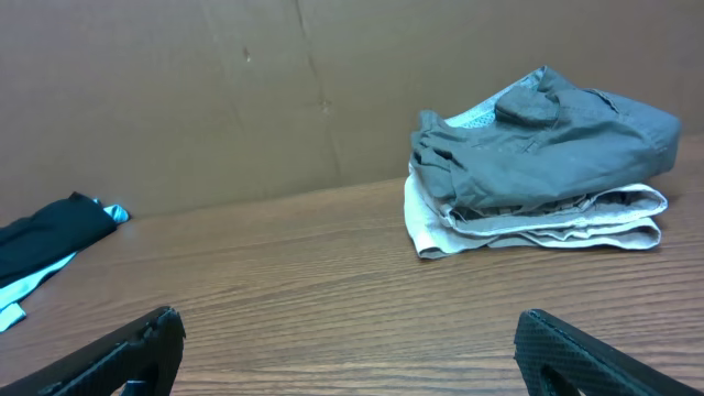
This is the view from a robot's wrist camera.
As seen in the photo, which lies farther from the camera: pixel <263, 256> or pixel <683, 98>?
pixel <683, 98>
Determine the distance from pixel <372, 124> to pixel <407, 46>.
roughly 13.7 cm
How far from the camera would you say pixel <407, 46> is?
roughly 56.3 cm
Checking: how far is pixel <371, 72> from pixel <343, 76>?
roughly 4.6 cm
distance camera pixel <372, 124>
roughly 62.0 cm
